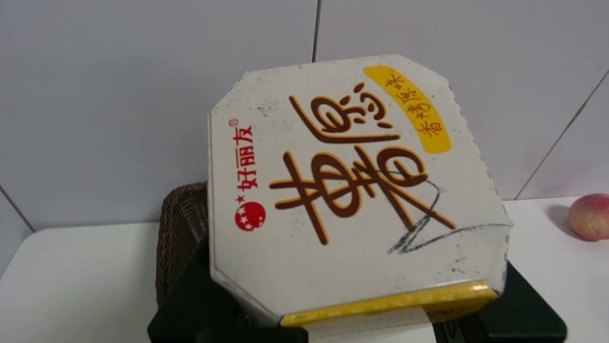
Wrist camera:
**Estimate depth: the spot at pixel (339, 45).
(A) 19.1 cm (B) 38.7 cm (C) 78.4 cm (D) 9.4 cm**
B

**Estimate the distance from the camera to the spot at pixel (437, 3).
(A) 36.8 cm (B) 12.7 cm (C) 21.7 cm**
A

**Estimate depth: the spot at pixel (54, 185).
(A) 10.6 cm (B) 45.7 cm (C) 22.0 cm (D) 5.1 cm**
B

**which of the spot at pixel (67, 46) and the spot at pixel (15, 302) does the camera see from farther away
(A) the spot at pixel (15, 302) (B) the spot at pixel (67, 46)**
A

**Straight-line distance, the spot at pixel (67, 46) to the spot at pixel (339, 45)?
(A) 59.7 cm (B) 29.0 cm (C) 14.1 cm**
B

